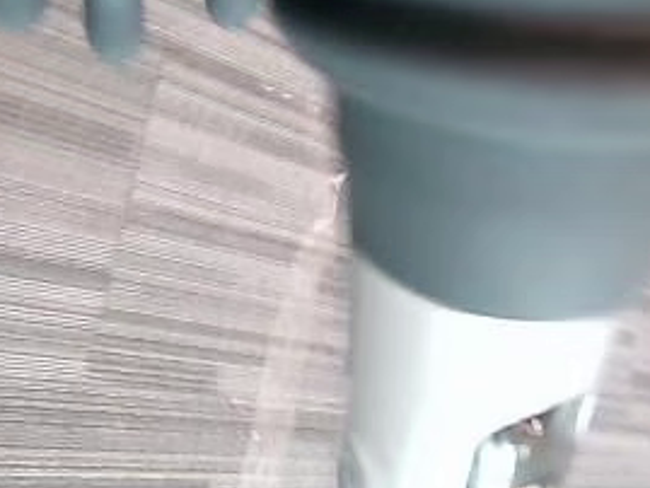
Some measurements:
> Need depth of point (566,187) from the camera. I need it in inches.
Roughly 2.6 inches from the viewpoint.
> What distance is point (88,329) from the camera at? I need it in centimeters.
Roughly 59.1 centimeters.
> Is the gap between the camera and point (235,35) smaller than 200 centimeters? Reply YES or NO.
YES
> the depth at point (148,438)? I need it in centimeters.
Depth: 63.3 centimeters.
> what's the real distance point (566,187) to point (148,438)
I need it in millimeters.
It comes to 619 millimeters.
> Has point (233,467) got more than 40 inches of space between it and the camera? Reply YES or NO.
NO
